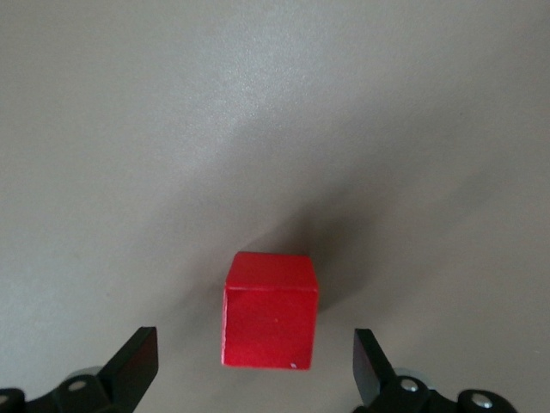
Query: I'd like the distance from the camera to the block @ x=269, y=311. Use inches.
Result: 6.4 inches
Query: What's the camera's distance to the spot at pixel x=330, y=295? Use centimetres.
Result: 21.8 centimetres
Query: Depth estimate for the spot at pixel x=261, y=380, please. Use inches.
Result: 9.1 inches
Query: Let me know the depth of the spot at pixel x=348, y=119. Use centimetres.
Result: 19.6 centimetres
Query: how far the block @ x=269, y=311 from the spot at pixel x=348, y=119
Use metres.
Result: 0.117 metres
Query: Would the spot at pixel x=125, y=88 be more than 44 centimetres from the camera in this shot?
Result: no
